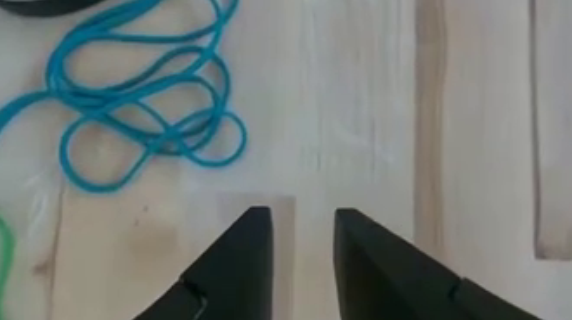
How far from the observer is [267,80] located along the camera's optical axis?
213mm

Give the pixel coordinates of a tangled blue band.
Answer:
[143,85]

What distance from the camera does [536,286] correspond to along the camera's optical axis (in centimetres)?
20.8

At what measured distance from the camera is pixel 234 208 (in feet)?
0.684

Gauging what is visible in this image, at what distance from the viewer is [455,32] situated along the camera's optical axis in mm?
216

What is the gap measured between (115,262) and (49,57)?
82mm

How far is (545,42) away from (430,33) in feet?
0.142

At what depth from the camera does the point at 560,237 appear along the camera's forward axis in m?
0.209

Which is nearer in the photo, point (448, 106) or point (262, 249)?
point (262, 249)

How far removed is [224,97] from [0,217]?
0.095 meters

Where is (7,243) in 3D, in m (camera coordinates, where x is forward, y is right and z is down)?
(0.206, -0.104, 0.031)

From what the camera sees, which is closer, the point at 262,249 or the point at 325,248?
the point at 262,249

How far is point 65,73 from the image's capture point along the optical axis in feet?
0.697

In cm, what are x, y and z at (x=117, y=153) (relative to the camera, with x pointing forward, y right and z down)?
(21.0, -6.4, -0.3)

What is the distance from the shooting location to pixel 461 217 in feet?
0.688

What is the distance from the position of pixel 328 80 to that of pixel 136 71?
0.073 m

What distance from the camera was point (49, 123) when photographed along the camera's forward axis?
21.0 centimetres
